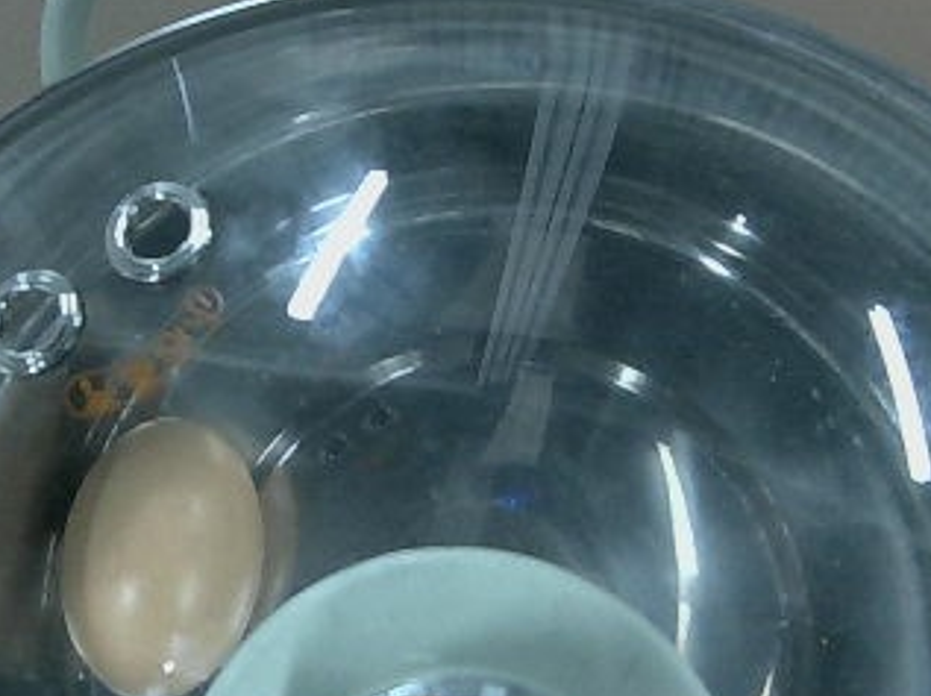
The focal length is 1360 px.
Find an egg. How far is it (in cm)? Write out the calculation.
Location: (160, 547)
Endpoints: (63, 560), (262, 560)
Size in pixels = 262 - 63 = 199 px
Actual size ≈ 4.1 cm
Distance from the camera = focal length * actual size / size in pixels = 1360 * 4.1 / 199 = 28.0 cm
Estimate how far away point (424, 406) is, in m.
0.312
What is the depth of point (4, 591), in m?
0.255
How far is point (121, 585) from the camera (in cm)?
27.0
